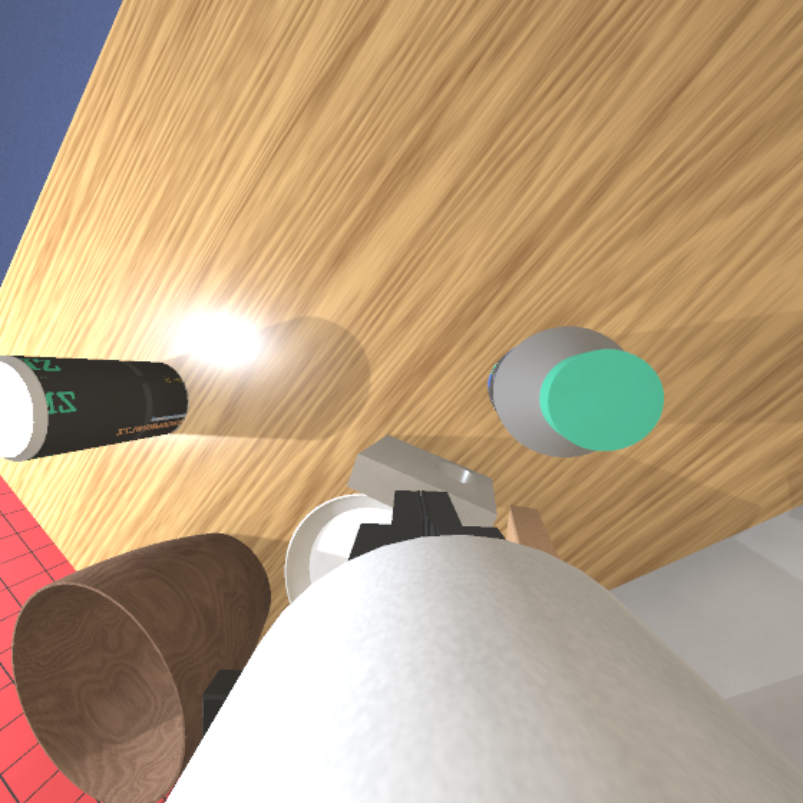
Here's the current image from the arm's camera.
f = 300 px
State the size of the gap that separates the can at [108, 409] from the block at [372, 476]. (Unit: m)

0.201m

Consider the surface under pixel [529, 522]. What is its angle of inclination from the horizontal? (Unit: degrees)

90°

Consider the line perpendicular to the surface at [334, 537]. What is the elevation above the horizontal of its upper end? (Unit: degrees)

90°

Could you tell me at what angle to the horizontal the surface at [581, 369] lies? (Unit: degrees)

0°

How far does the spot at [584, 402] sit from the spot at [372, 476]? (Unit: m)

0.134m

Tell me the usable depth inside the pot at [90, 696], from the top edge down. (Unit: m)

0.105m

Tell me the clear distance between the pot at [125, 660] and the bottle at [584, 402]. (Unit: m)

0.245m

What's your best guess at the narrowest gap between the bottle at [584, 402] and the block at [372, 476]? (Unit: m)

0.048m

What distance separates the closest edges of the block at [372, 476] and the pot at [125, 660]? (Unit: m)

0.144m

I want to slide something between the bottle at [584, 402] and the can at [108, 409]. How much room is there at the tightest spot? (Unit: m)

0.284m

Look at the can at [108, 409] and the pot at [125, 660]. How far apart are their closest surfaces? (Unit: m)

0.086m

